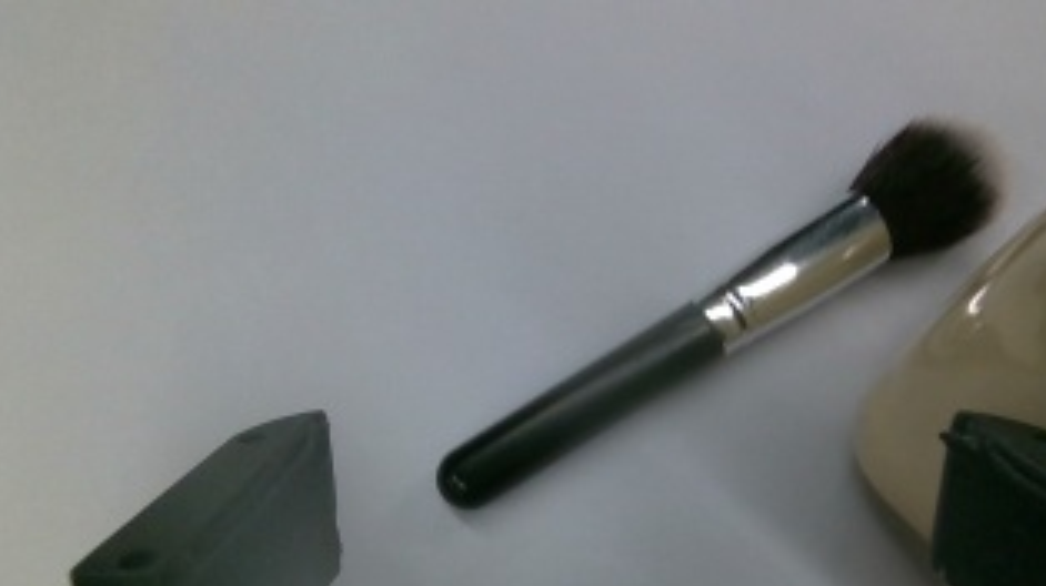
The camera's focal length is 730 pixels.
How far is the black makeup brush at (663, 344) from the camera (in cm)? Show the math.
Real size ≈ 15.5 cm
Edges: (438, 480), (981, 154)
Size in pixels = sqrt((981 - 438)^2 + (480 - 154)^2) = 633 px
Depth = focal length * real size / size in pixels = 730 * 15.5 / 633 = 17.9 cm
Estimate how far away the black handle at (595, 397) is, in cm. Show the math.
Real size ≈ 7.7 cm
Edges: (445, 491), (708, 328)
Size in pixels = sqrt((708 - 445)^2 + (491 - 328)^2) = 309 px
Depth = focal length * real size / size in pixels = 730 * 7.7 / 309 = 18.2 cm
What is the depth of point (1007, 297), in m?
0.104
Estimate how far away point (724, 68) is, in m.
0.217
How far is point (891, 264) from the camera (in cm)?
19.7
